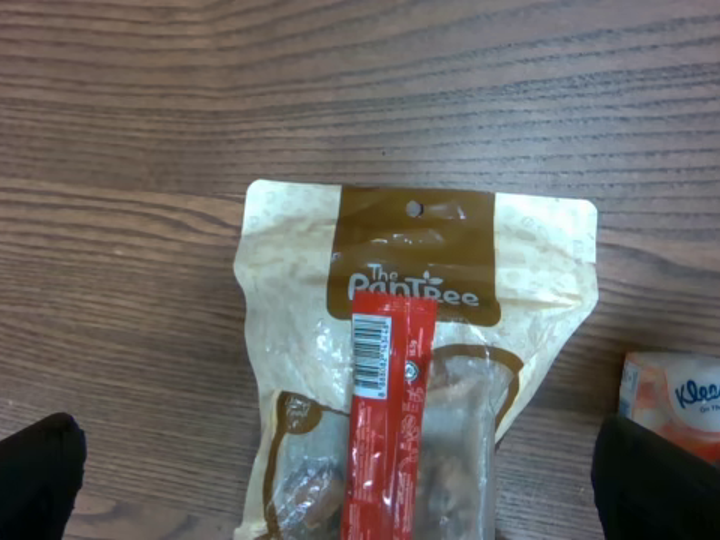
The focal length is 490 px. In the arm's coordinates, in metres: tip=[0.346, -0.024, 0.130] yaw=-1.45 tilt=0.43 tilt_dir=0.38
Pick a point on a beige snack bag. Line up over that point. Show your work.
Beige snack bag: at (489, 252)
Spot straight below the gripper: (359, 345)
Offset right in the picture ≈ 0.054 m
Offset up in the picture ≈ 0.037 m
Picture right, in the arm's axes = (cos(yaw), sin(yaw)) = (cos(-1.45), sin(-1.45)) = (0.121, -0.993)
Picture up, in the arm's axes = (-sin(yaw), cos(yaw)) = (0.993, 0.121)
Move = offset right × picture right + offset up × picture up = 0.054 × (0.121, -0.993) + 0.037 × (0.993, 0.121) = (0.043, -0.049) m
Goal = tip + move = (0.346, -0.024) + (0.043, -0.049) = (0.389, -0.073) m
Length of the move = √(0.043² + (-0.049)²) = 0.065 m
Lined up before moving (within 0.02 m)? 0.065 ≥ 0.02, so no
